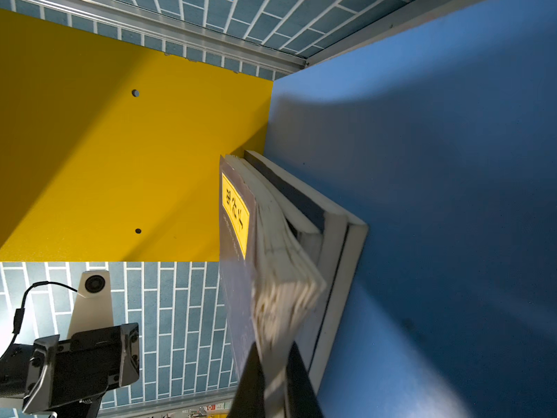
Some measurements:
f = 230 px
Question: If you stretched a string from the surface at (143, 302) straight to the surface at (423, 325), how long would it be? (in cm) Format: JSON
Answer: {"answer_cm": 73}

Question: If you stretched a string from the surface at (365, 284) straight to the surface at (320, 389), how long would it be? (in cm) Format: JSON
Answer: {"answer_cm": 7}

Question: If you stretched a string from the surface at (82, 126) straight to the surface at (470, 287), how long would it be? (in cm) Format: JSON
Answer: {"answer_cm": 28}

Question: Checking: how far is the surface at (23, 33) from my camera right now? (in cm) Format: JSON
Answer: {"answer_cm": 18}

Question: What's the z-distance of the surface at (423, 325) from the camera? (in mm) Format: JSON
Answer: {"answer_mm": 79}

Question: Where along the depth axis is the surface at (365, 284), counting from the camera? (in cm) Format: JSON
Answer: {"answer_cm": 10}

